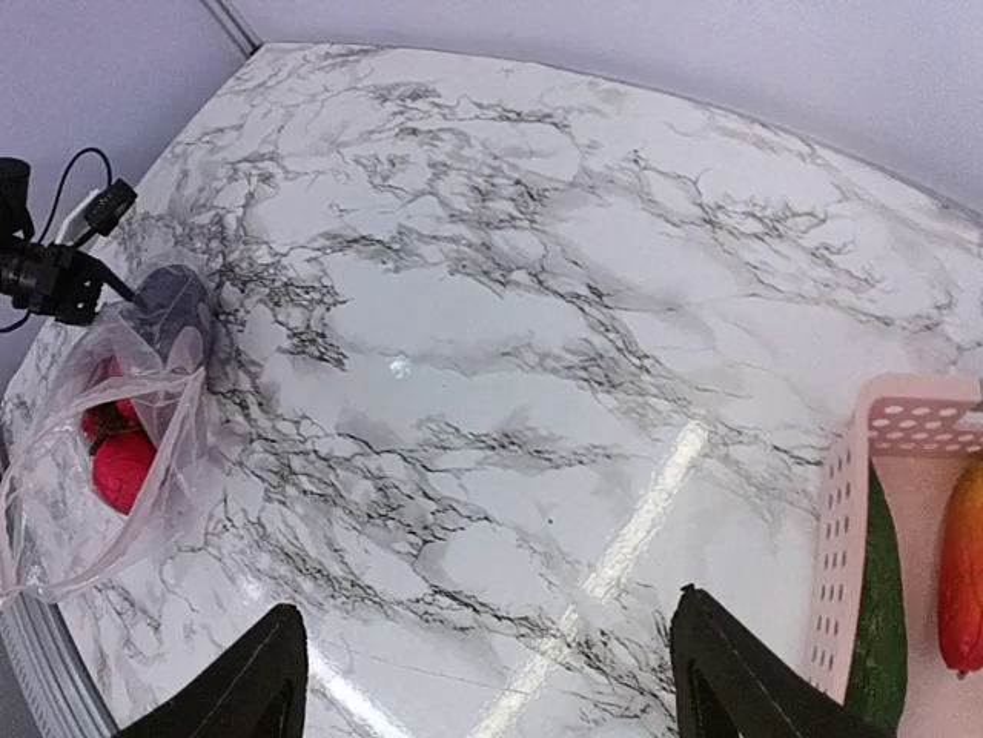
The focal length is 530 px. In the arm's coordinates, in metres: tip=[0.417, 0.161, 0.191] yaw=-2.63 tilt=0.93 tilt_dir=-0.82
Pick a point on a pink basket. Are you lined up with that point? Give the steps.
Pink basket: at (910, 426)
Spot straight below the gripper: (589, 607)
Gap right in the image ≈ 0.166 m
Gap up in the image ≈ 0.058 m
Image right, in the arm's axes = (cos(yaw), sin(yaw)) = (cos(-2.63), sin(-2.63)) = (-0.872, -0.490)
Image up, in the arm's axes = (-sin(yaw), cos(yaw)) = (0.490, -0.872)
Move = gap right × image right + gap up × image up = 0.166 × (-0.872, -0.490) + 0.058 × (0.490, -0.872) = (-0.116, -0.132) m
Target = tip + move = (0.417, 0.161) + (-0.116, -0.132) = (0.301, 0.029) m
Length of the move = √((-0.116)² + (-0.132)²) = 0.176 m
Lined up (within 0.02 m)? 0.176 ≥ 0.02, so no
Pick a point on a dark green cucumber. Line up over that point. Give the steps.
Dark green cucumber: at (879, 672)
Spot straight below the gripper: (589, 607)
Gap right in the image ≈ 0.135 m
Gap up in the image ≈ -0.048 m
Image right, in the arm's axes = (cos(yaw), sin(yaw)) = (cos(-2.63), sin(-2.63)) = (-0.872, -0.490)
Image up, in the arm's axes = (-sin(yaw), cos(yaw)) = (0.490, -0.872)
Move = gap right × image right + gap up × image up = 0.135 × (-0.872, -0.490) + (-0.048) × (0.490, -0.872) = (-0.141, -0.024) m
Target = tip + move = (0.417, 0.161) + (-0.141, -0.024) = (0.276, 0.137) m
Length of the move = √((-0.141)² + (-0.024)²) = 0.143 m
Lined up before the move (within 0.02 m)? 0.143 ≥ 0.02, so no
